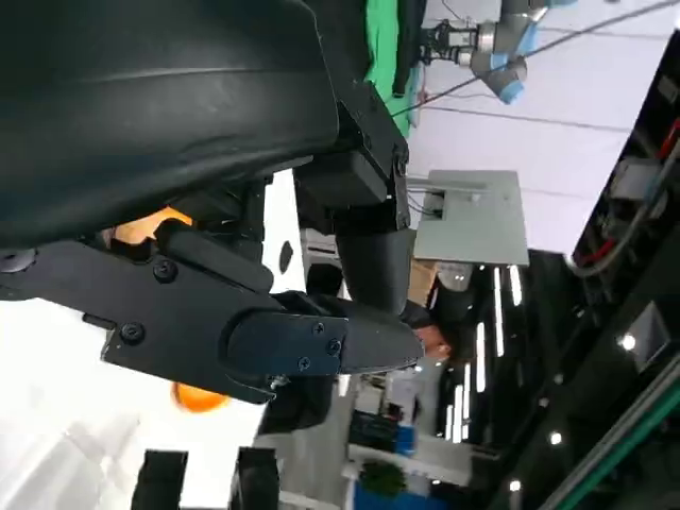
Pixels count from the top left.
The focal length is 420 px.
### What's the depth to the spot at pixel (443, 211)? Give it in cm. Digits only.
142.0

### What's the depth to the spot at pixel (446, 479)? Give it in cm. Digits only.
472.6

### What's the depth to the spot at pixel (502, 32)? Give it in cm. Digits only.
101.8

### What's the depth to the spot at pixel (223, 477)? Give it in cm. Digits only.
60.1

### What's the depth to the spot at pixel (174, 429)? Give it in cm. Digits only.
44.2

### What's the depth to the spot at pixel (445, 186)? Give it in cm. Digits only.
144.2

